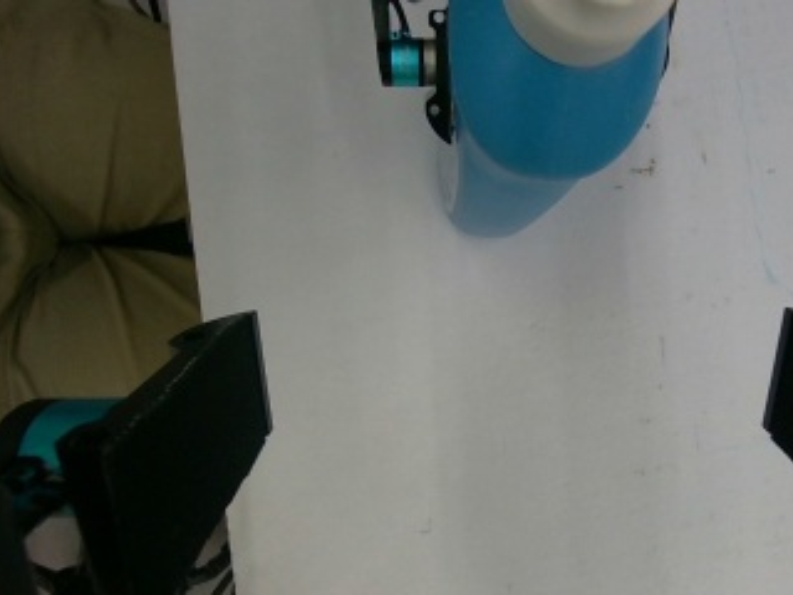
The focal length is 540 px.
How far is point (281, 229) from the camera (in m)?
0.28
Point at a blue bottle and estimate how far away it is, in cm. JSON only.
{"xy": [551, 95], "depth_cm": 11.9}
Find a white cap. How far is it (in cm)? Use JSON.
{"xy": [581, 30], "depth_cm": 9.8}
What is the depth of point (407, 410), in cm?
27.9
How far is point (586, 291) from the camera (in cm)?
28.7
